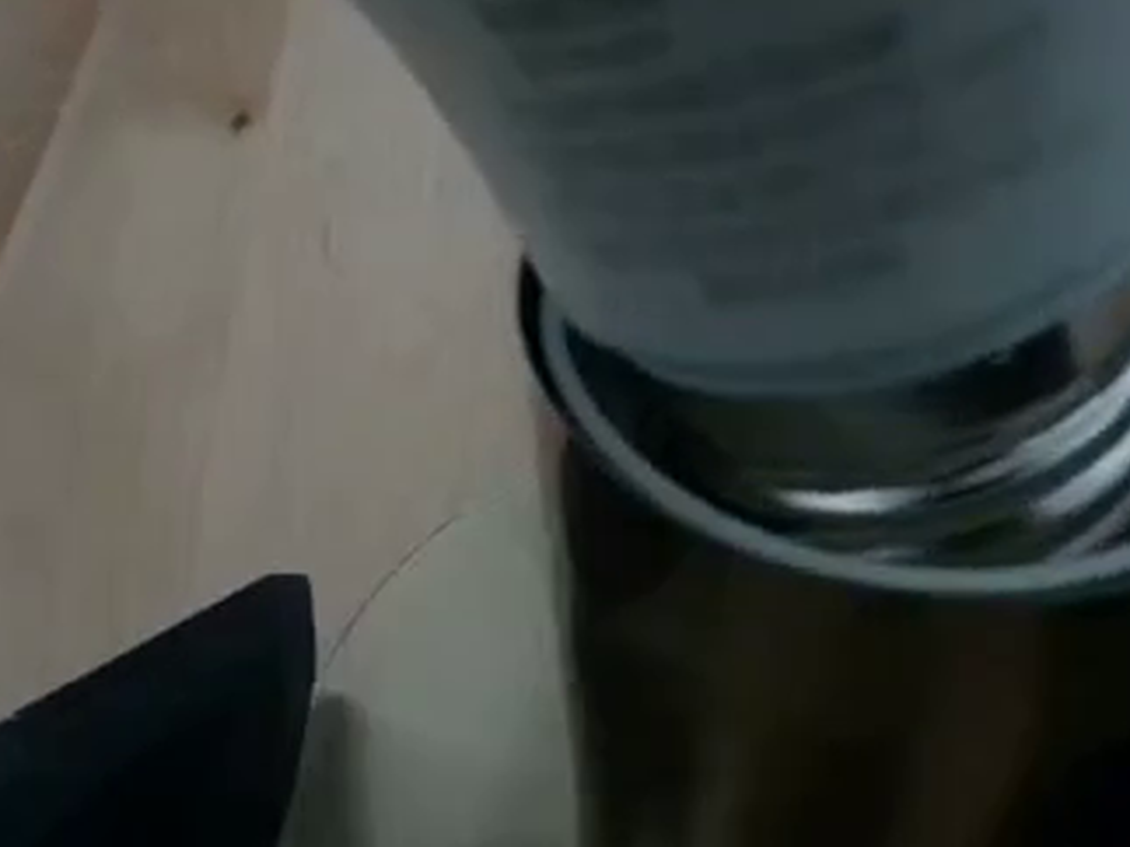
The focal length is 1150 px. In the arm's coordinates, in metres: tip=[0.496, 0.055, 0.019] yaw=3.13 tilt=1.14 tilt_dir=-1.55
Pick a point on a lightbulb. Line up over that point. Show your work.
Lightbulb: at (823, 29)
Where the gripper would land: (663, 748)
Gap right in the picture ≈ 0.006 m
Gap up in the picture ≈ -0.020 m, ignoring height (the point only appears above the landing spot because of the viewpoint)
Picture right, in the arm's axes = (cos(yaw), sin(yaw)) = (cos(3.13), sin(3.13)) = (-1.000, 0.012)
Picture up, in the arm's axes = (-sin(yaw), cos(yaw)) = (-0.012, -1.000)
Move = gap right × picture right + gap up × picture up = 0.006 × (-1.000, 0.012) + (-0.020) × (-0.012, -1.000) = (-0.006, 0.020) m
Goal = tip + move = (0.496, 0.055) + (-0.006, 0.020) = (0.490, 0.075) m
Length of the move = √((-0.006)² + 0.020²) = 0.021 m
Lined up before moving (within 0.02 m)? 0.021 ≥ 0.02, so no
